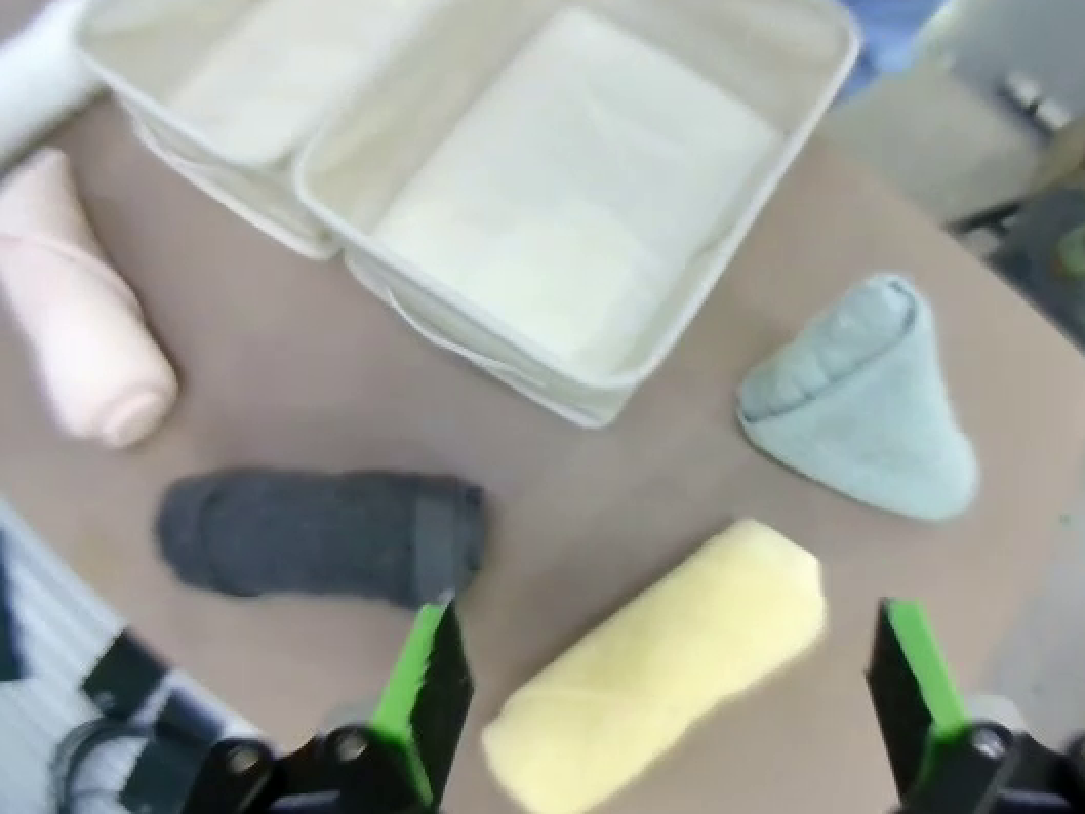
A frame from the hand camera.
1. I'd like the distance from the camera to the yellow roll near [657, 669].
Approx. 0.413 m.
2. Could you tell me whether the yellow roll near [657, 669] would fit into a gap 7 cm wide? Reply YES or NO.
NO.
